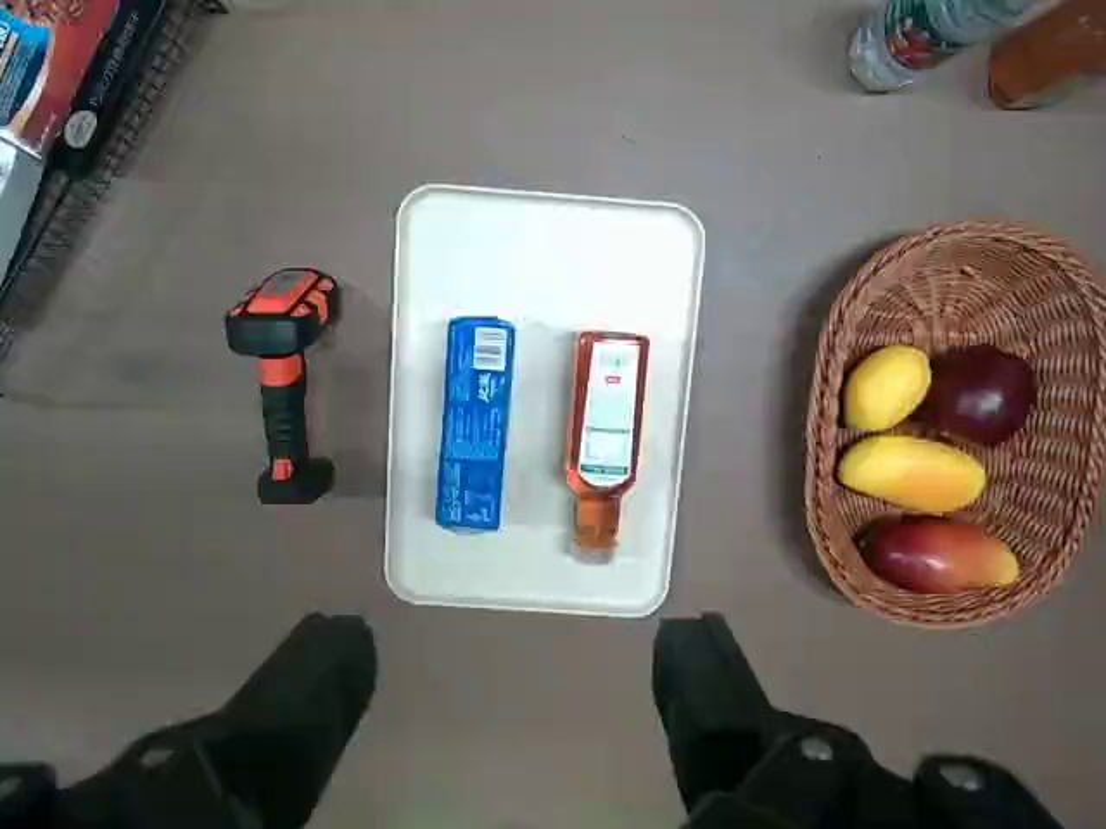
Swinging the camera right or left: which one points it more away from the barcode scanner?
right
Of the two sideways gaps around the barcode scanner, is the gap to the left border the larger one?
no
